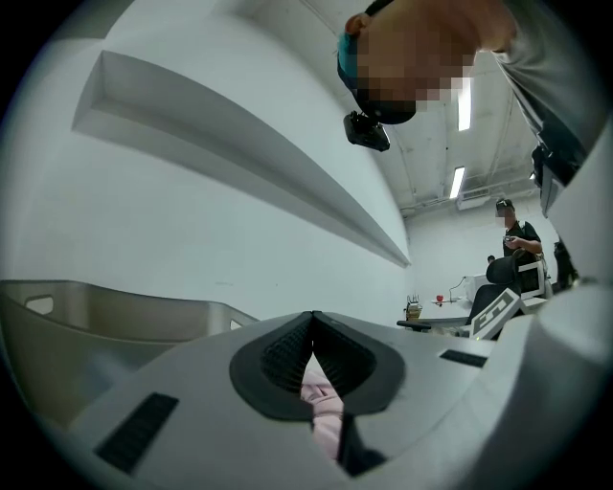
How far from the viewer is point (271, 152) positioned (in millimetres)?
438

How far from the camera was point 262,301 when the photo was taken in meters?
0.415

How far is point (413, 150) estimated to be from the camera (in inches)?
74.36

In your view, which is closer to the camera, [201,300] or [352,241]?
[201,300]

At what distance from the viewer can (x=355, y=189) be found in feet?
2.502

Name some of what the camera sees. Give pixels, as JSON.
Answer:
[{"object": "pink clothes", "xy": [321, 397]}, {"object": "basket", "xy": [116, 316]}]

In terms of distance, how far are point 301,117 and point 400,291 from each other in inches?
118.07

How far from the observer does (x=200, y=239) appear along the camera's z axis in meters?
0.313

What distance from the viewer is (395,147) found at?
1.861 m

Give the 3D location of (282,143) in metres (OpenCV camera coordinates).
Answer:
(-0.088, -0.326, 0.404)

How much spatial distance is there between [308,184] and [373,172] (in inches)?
44.92

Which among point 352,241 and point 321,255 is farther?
point 352,241

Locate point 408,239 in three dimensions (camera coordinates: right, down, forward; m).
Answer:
(2.997, -0.151, 3.905)

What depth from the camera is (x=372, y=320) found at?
1.078 meters

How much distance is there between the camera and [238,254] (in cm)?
38.5

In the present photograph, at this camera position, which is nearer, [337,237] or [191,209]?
[191,209]

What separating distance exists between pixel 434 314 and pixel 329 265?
3.803 ft

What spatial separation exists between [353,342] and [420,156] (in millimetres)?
3173
